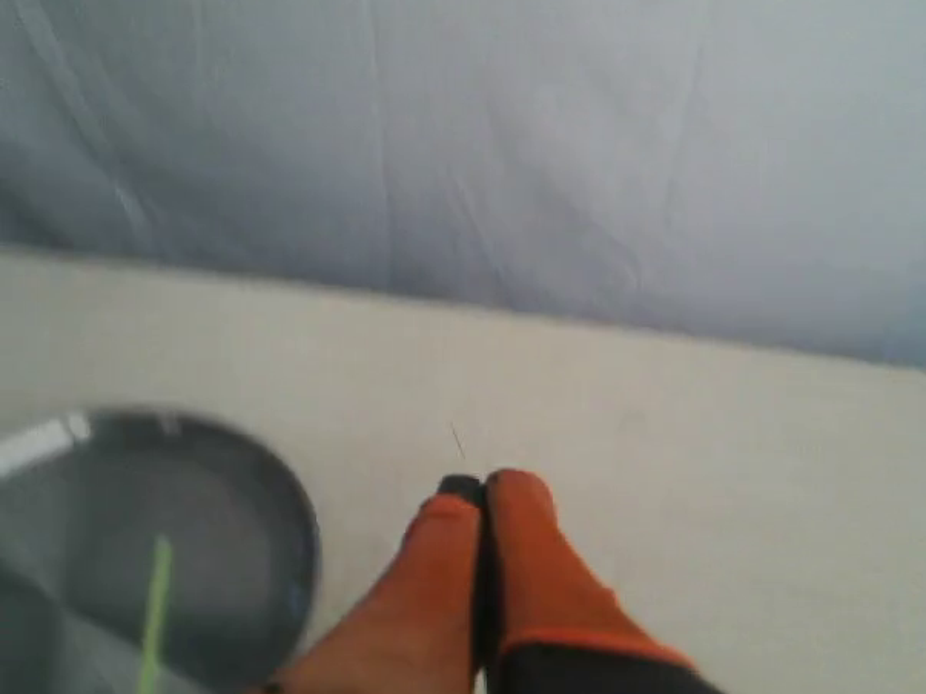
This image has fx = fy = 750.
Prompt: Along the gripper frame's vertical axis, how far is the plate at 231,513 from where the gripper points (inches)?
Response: 7.3 down

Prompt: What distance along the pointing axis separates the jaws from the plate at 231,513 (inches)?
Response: 11.0

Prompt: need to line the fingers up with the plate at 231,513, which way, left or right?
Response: left

